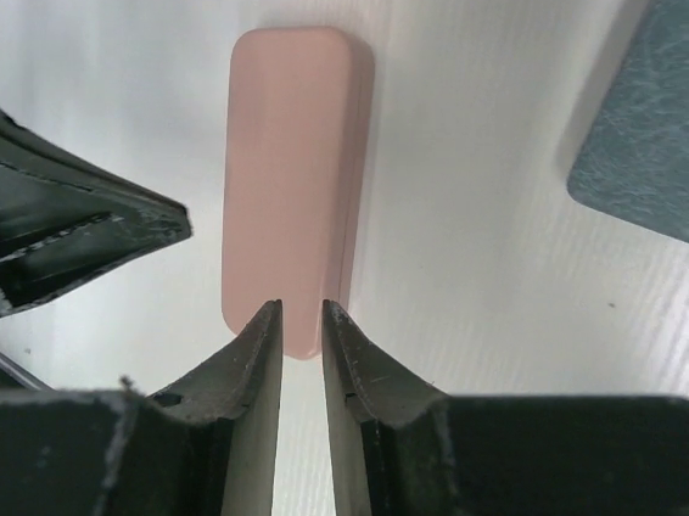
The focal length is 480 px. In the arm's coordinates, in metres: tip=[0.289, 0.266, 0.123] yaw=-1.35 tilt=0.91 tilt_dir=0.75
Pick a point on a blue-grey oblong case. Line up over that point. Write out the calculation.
Blue-grey oblong case: at (640, 145)
Where the gripper would land: (417, 255)
Offset right in the picture ≈ 0.088 m
Offset up in the picture ≈ 0.048 m
Picture right, in the arm's axes = (cos(yaw), sin(yaw)) = (cos(-1.35), sin(-1.35)) = (0.219, -0.976)
Picture up, in the arm's axes = (-sin(yaw), cos(yaw)) = (0.976, 0.219)
Move = offset right · picture right + offset up · picture up = 0.088 · (0.219, -0.976) + 0.048 · (0.976, 0.219) = (0.066, -0.075) m
Goal = tip + move = (0.289, 0.266) + (0.066, -0.075) = (0.355, 0.191) m
Distance to move = √(0.066² + (-0.075)²) = 0.100 m
Already lined up (within 0.02 m)? 0.100 ≥ 0.02, so no
